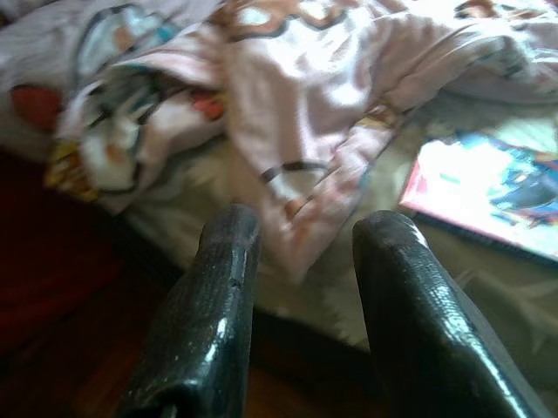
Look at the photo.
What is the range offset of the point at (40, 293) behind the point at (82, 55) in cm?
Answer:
about 27.4 cm
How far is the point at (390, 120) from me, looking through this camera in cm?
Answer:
about 41.5 cm
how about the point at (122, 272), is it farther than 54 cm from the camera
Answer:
yes
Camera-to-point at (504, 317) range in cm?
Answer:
about 32.7 cm
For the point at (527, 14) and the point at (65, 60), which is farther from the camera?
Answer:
the point at (527, 14)
